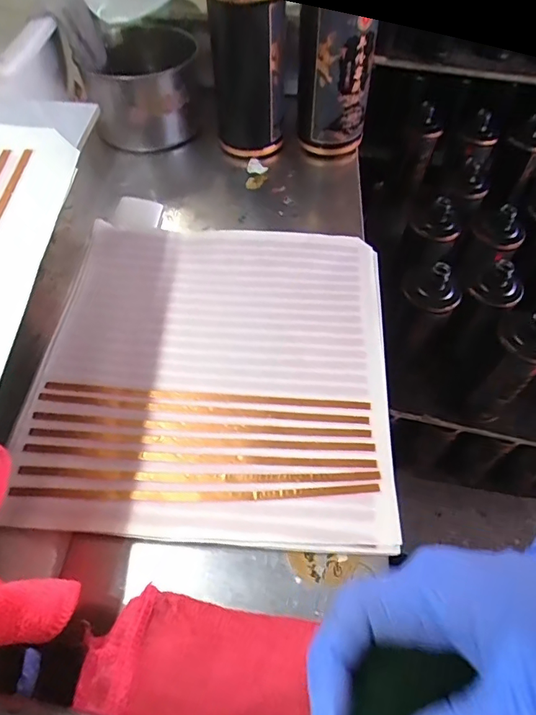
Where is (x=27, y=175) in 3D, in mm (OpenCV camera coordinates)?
(-171, -129, 344)

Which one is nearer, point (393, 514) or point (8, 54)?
point (393, 514)

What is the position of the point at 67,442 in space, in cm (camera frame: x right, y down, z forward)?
(-15.0, 6.3, 36.0)

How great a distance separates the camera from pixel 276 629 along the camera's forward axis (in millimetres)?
259

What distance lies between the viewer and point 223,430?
0.368 m

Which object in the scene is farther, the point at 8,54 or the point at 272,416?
the point at 8,54

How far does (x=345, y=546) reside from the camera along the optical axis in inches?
12.35

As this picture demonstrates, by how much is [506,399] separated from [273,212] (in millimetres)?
419

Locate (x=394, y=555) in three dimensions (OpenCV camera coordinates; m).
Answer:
(0.081, 0.127, 0.310)

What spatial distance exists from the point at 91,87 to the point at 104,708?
1.983 feet

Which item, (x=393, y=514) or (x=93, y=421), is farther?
(x=93, y=421)

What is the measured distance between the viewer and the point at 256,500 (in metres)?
0.333

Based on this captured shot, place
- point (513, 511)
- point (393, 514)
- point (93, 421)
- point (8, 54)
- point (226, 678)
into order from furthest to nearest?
1. point (513, 511)
2. point (8, 54)
3. point (93, 421)
4. point (393, 514)
5. point (226, 678)

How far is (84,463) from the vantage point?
0.351 metres

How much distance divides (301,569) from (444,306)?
442 millimetres

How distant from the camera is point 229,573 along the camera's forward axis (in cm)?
31.3

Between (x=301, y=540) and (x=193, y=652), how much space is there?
9.7 cm

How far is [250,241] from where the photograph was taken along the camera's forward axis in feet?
1.592

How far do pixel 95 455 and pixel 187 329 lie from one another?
5.18 inches

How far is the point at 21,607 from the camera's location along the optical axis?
0.217m

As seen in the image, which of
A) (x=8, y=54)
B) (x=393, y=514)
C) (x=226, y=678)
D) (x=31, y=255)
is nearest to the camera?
(x=226, y=678)

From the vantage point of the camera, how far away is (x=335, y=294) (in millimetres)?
444

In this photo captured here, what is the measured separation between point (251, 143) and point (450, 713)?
0.579 m
